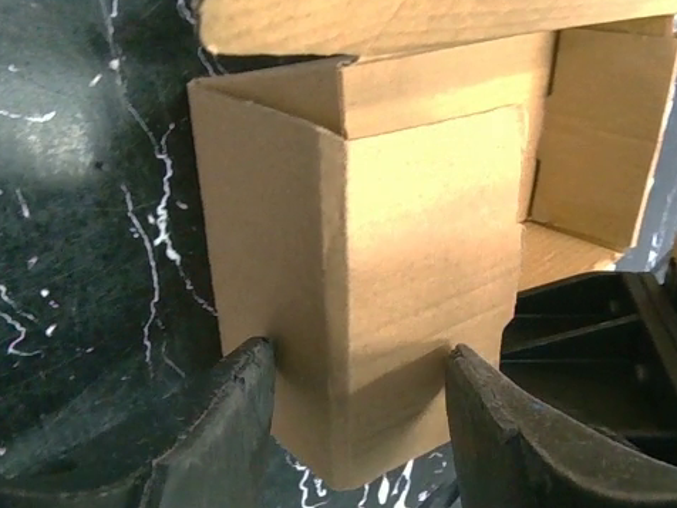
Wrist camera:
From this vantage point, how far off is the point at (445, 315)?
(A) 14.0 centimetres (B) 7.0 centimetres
A
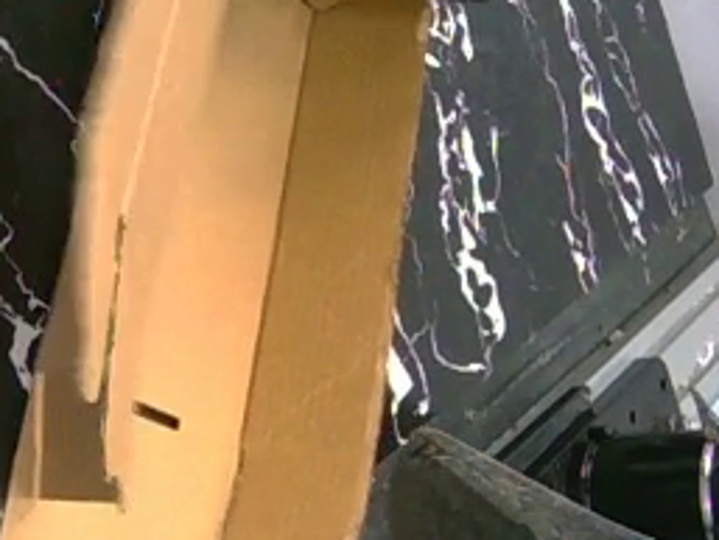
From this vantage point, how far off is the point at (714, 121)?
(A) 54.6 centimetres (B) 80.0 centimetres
B
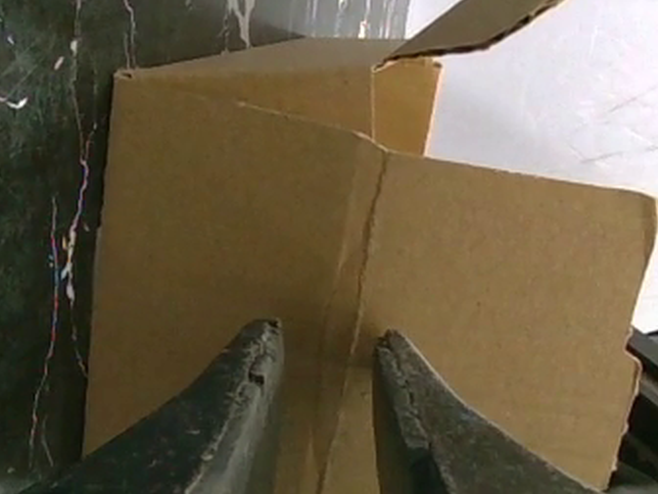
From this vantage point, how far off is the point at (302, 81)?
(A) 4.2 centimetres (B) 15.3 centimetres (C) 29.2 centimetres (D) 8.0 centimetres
B
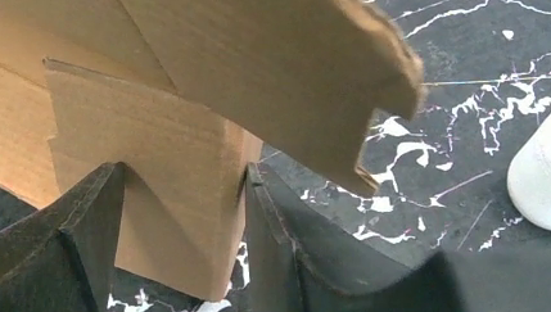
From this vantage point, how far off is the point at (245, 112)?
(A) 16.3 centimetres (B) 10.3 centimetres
B
